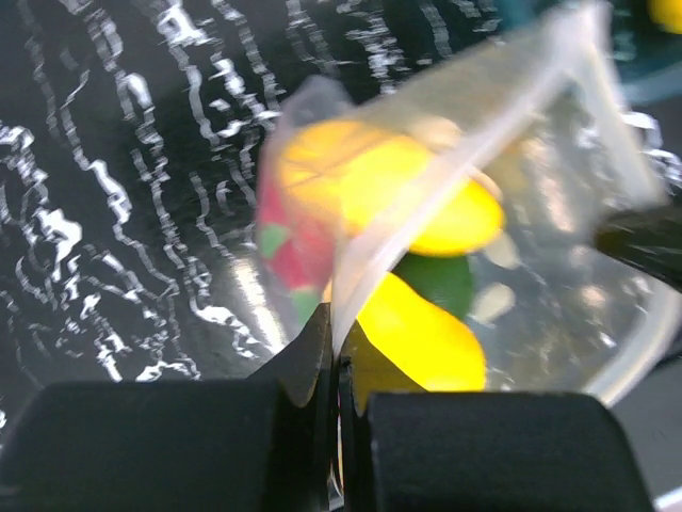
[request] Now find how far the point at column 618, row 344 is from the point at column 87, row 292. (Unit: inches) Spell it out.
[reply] eighteen inches
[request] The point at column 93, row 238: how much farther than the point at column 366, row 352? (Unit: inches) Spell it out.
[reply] nine inches
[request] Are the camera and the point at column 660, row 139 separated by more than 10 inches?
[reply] yes
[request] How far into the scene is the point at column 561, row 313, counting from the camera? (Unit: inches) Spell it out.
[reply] fourteen inches
